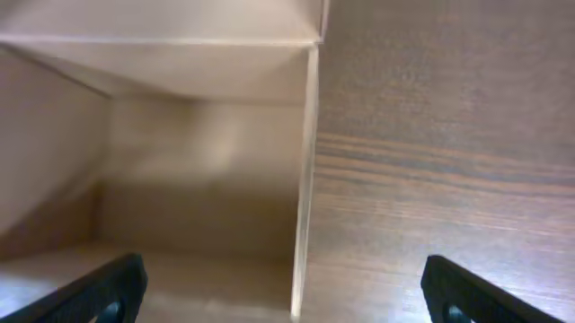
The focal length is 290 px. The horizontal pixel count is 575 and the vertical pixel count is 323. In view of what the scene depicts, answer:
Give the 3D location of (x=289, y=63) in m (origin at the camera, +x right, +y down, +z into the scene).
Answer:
(0.003, -0.055, 0.166)

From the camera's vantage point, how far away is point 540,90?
22.5 centimetres

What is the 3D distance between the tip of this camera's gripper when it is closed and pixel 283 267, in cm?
13.4

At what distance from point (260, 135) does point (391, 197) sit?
0.384 feet

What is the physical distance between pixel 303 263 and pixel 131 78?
0.180 m

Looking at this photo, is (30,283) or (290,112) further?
(290,112)

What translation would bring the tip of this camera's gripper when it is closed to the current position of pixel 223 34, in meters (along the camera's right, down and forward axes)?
(-0.032, -0.100, 0.056)

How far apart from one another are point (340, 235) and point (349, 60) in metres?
0.145

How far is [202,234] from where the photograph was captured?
244 millimetres

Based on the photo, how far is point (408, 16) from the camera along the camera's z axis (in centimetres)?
24.2

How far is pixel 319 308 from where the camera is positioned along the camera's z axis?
0.229 metres

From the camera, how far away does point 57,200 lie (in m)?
0.218

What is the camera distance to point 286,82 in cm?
19.6

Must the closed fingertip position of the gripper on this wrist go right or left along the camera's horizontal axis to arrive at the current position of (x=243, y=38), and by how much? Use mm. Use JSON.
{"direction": "left", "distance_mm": 21}

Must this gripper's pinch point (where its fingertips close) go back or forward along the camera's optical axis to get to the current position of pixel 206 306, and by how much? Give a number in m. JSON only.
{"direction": "forward", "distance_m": 0.046}

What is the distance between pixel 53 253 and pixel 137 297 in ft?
0.550

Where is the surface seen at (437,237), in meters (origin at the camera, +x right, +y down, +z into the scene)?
(0.118, 0.059, 0.224)

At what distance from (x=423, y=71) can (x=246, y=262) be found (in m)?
0.211

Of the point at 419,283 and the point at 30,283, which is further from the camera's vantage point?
the point at 419,283

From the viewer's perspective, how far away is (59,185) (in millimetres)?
218

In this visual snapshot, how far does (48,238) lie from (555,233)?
0.376 meters

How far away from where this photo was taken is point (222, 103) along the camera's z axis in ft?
0.827

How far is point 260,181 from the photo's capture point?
0.796 ft

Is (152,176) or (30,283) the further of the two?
(152,176)

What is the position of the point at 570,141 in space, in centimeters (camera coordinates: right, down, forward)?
(21.7, -1.5, 22.0)
